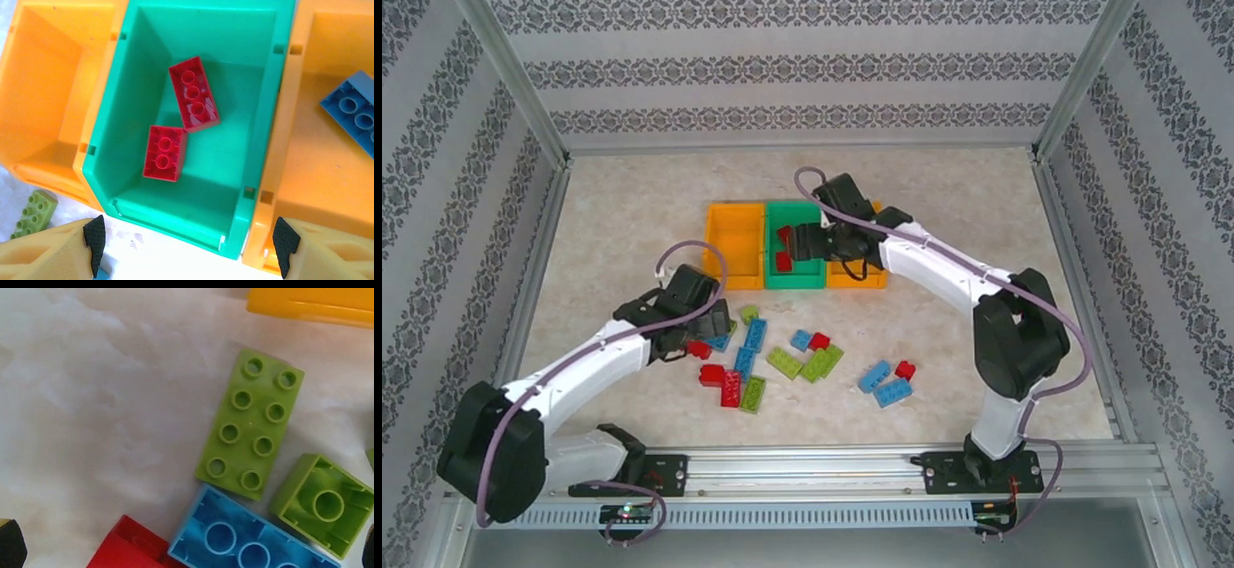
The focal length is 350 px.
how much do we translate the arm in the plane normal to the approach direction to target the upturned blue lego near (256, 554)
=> right by 2.7cm, down by 4.5cm
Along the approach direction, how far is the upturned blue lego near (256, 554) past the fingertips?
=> 3.4cm
